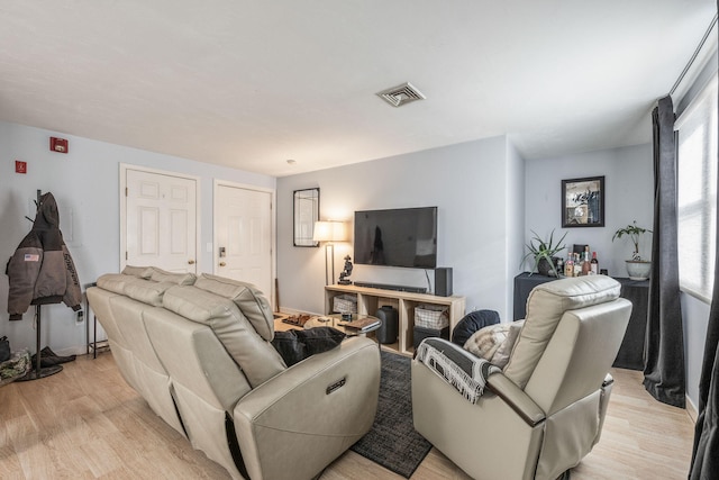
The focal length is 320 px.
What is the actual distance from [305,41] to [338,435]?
83.2 inches

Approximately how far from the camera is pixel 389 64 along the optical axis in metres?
1.98

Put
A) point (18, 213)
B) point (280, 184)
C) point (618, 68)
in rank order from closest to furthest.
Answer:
point (618, 68)
point (18, 213)
point (280, 184)

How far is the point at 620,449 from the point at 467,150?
277 cm

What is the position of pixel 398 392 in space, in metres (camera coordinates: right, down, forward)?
(0.31, 1.22, 2.54)

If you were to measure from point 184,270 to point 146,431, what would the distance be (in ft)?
8.35

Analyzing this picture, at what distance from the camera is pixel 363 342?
71.0 inches

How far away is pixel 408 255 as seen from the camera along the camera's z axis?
3.80 m

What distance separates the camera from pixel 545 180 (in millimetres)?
4191

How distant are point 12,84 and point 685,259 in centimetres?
500

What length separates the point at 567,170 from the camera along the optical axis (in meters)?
4.04

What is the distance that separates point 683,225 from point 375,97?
2554 millimetres

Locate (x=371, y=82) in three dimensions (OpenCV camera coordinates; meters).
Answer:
(0.08, -1.08, 2.20)

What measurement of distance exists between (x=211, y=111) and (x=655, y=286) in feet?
12.9

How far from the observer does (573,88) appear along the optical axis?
2.27 metres

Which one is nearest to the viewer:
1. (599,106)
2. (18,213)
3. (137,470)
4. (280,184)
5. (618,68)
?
(137,470)

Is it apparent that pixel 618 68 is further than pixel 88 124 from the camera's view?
No

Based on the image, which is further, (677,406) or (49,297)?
(49,297)

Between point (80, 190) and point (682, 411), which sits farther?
point (80, 190)

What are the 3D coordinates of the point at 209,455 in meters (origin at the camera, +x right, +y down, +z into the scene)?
(-0.75, 1.08, 1.61)

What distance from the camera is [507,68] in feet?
6.63

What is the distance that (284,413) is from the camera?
134cm

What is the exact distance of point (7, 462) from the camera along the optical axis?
176 centimetres
